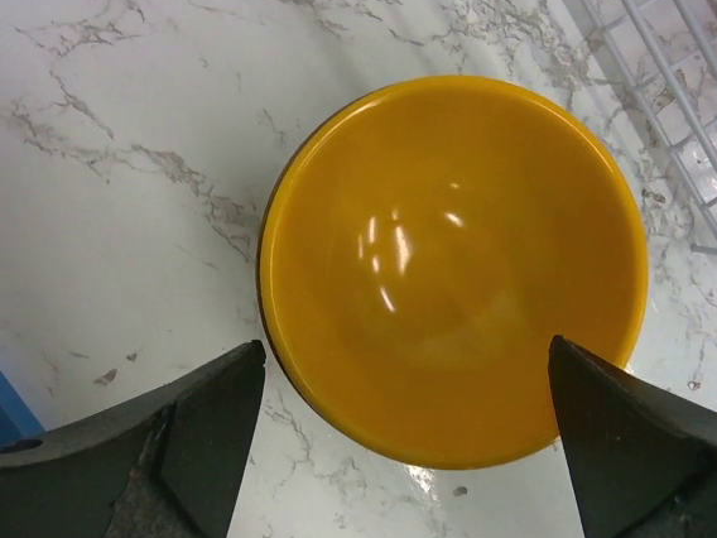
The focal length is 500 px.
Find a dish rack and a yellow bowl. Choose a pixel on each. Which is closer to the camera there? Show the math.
Dish rack: at (711, 70), depth ≈ 23.3 cm
Yellow bowl: at (452, 225), depth ≈ 16.9 cm
Depths: 16.9 < 23.3
Closer: yellow bowl
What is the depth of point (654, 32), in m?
0.237
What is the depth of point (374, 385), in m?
0.151
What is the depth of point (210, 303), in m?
0.230
